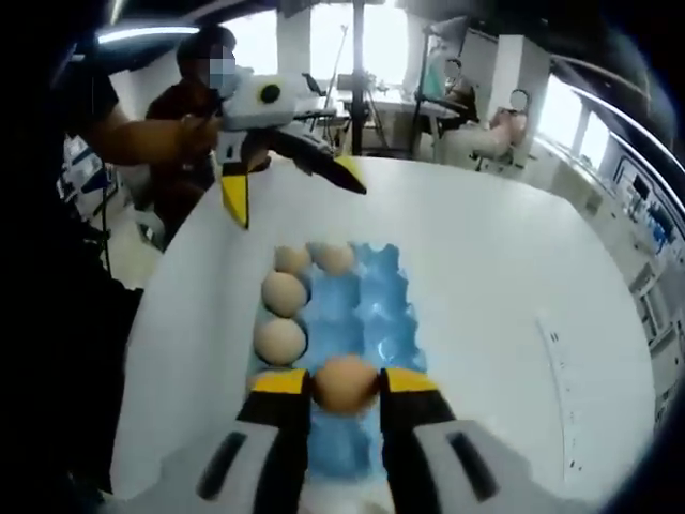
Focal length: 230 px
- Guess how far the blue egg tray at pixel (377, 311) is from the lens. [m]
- I'd estimate 0.202 m.
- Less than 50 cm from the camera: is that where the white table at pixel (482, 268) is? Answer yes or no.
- Yes.
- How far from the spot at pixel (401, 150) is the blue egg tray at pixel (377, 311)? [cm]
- Just about 224.0 cm.
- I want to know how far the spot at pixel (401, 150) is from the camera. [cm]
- Roughly 202.4 cm from the viewpoint.
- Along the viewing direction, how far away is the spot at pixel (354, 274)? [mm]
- Its depth is about 223 mm.
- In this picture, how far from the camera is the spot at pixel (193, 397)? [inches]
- I'd say 6.1 in.
